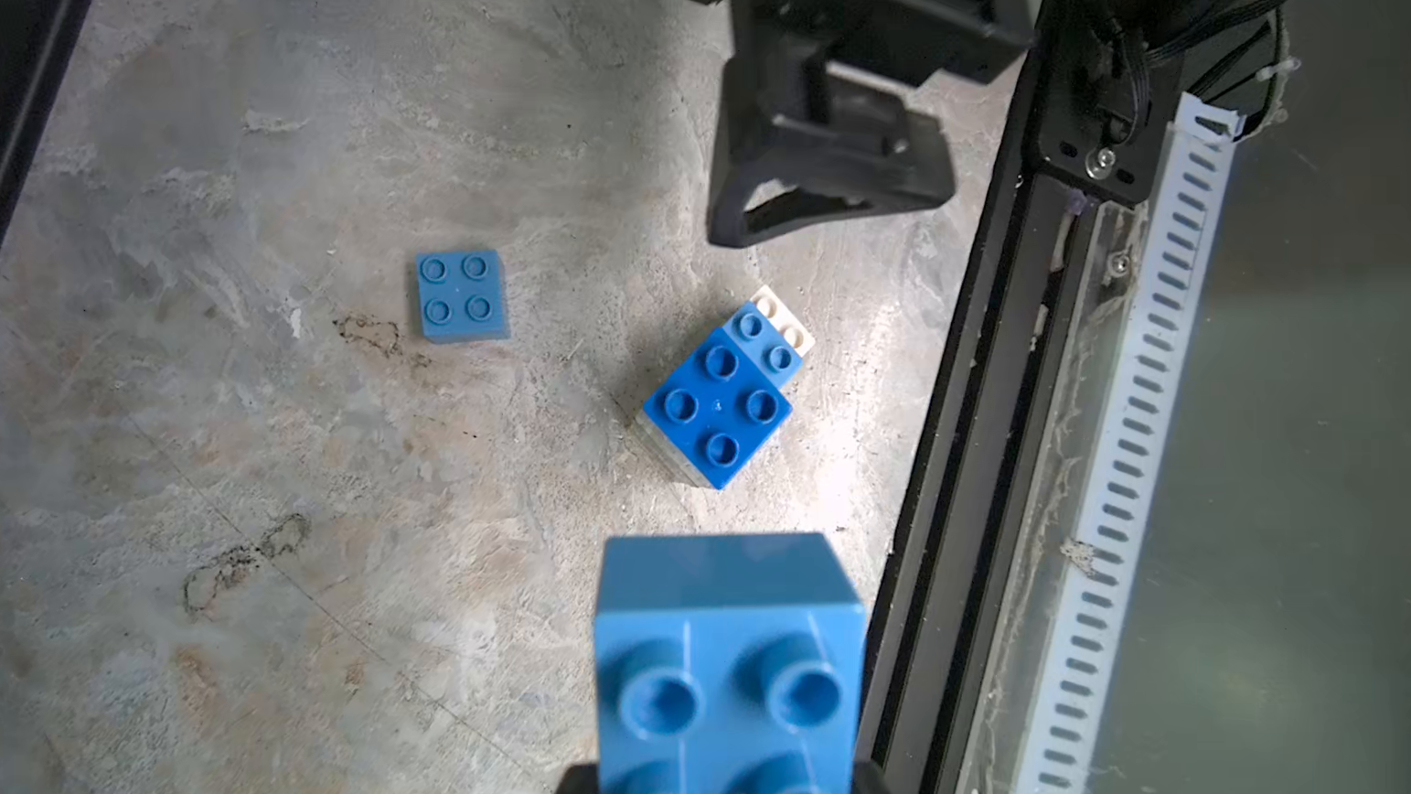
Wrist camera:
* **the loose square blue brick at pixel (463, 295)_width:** 35 mm.
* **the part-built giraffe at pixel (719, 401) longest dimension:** 89 mm.
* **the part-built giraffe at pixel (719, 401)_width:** 48 mm.
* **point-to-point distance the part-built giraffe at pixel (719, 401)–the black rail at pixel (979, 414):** 139 mm.
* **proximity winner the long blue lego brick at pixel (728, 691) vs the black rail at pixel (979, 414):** The long blue lego brick.
